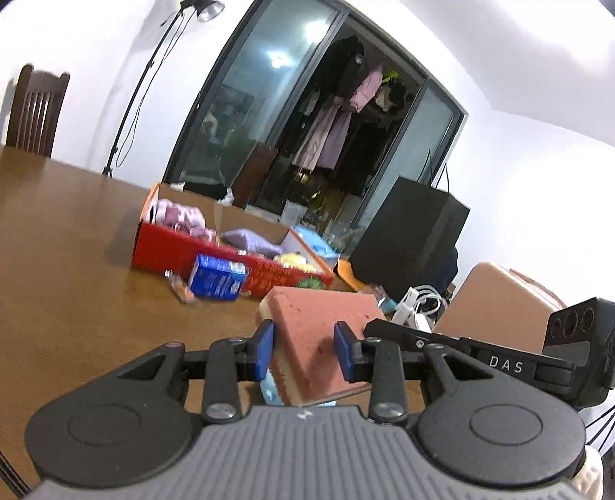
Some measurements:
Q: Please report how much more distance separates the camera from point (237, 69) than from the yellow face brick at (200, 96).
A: There isn't a yellow face brick in this view.
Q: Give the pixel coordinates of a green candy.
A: I can't spot any green candy.
